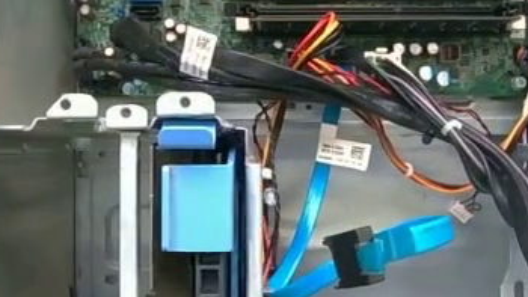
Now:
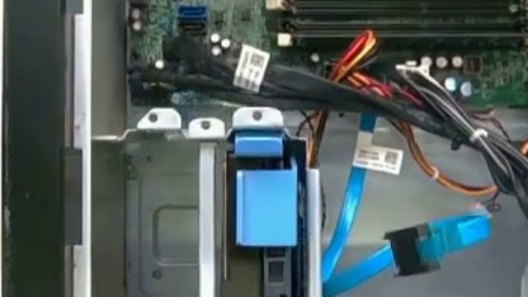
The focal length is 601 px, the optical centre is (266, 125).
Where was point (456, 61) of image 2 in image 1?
[431, 47]
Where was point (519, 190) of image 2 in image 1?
[496, 188]
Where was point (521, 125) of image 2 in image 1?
[503, 118]
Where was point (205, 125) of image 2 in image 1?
[125, 113]
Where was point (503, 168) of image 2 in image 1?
[478, 163]
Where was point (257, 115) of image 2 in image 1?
[184, 101]
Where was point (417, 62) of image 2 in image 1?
[388, 49]
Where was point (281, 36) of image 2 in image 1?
[239, 21]
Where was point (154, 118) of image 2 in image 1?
[67, 104]
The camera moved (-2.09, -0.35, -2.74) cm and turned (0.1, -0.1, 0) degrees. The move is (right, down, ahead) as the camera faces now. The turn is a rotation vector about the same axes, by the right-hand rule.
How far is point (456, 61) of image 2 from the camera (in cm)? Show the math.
Match in image 1: (431, 47)
Lens distortion: small
Without the rotation = (431, 47) rotated by (-0.1, 0.1, 0) degrees = (432, 48)
Shift in x = 432 - 456 = -24 px
Pixels from centre = 432 - 266 = 166 px
Depth = (focal length × move right - pixels from centre × move ahead) / shift = (601 × (-2.09) - 166 × (-2.74)) / (-24) = (-1256.09 - (-454.84)) / (-24) = -801.25 / (-24) = 33.4 cm
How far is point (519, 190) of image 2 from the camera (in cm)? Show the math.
Match in image 1: (496, 188)
Lens distortion: small
Without the rotation = (496, 188) rotated by (-0.1, 0.1, 0) degrees = (497, 189)
Shift in x = 497 - 519 = -22 px
Pixels from centre = 497 - 266 = 231 px
Depth = (focal length × move right - pixels from centre × move ahead) / shift = (601 × (-2.09) - 231 × (-2.74)) / (-22) = (-1256.09 - (-632.94)) / (-22) = -623.15 / (-22) = 28.3 cm
